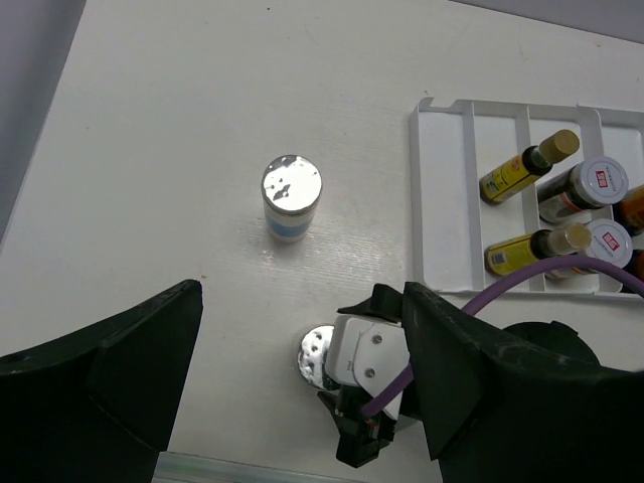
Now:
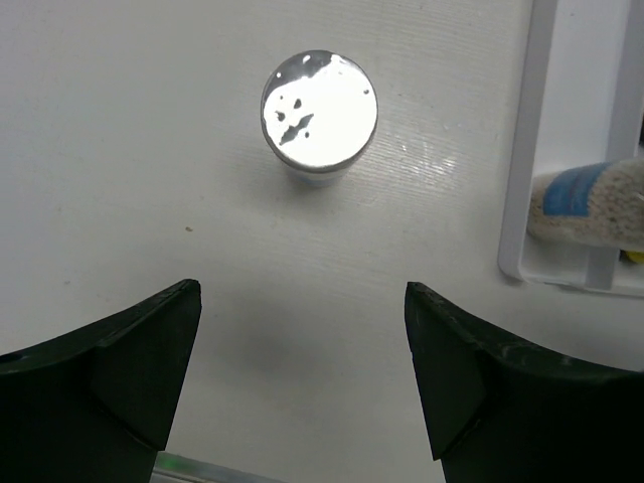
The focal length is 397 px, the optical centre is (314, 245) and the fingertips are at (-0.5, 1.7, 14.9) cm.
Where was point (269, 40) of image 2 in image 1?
[254, 154]
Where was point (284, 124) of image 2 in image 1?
[274, 190]
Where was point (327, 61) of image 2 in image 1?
[294, 160]
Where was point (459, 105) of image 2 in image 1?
[374, 187]
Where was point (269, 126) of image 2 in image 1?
[267, 191]
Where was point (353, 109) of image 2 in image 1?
[309, 182]
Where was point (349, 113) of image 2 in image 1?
[307, 184]
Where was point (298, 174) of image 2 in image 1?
[281, 224]
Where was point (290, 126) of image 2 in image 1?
[278, 191]
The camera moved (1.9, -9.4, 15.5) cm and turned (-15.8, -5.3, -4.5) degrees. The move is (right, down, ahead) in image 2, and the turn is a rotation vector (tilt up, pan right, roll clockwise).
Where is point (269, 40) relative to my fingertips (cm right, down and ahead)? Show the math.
Match in image 1: (254, 154)
Lens distortion: small
Corrected for the turn = (254, 154) rotated by (15.8, 5.3, 4.5) degrees = (299, 26)
Parallax in x = 299 − 269 = 30 px
Pixels from centre = 299 − 314 = -15 px
Depth = (focal length × move right − pixels from centre × move ahead) / parallax = (397 × 1.9 − (-15) × 15.5) / 30 = (754.3 − (-232.5)) / 30 = 986.8 / 30 = 32.9 cm
Right of the camera = (x − centre x) × depth / focal length = (269 − 314) × 32.9 / 397 = -3.7 cm
Down from the camera = (y − centre y) × depth / focal length = (40 − 245) × 32.9 / 397 = -17.0 cm
From the fingertips = (right, down, depth) − fingertips = (-3.7, -17.0, 32.9) − (-0.5, 1.7, 14.9) = (-3.2, -18.7, 18.0) cm
Between the fingers? no
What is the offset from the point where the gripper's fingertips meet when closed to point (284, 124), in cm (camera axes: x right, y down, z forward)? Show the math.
Match in image 1: (274, 190)
Lens distortion: small
Corrected for the turn = (274, 190) rotated by (15.8, 5.3, 4.5) degrees = (319, 70)
Parallax in y = 70 − 124 = -54 px
Pixels from centre = 70 − 245 = -175 px
Depth = (focal length × move down − pixels from centre × move ahead) / parallax = (397 × (-9.4) − (-175) × 15.5) / (-54) = (-3731.8 − (-2712.5)) / (-54) = -1019.3 / (-54) = 18.9 cm
Right of the camera = (x − centre x) × depth / focal length = (284 − 314) × 18.9 / 397 = -1.4 cm
Down from the camera = (y − centre y) × depth / focal length = (124 − 245) × 18.9 / 397 = -5.8 cm
From the fingertips = (right, down, depth) − fingertips = (-1.4, -5.8, 18.9) − (-0.5, 1.7, 14.9) = (-0.9, -7.5, 4.0) cm
Between the fingers? no
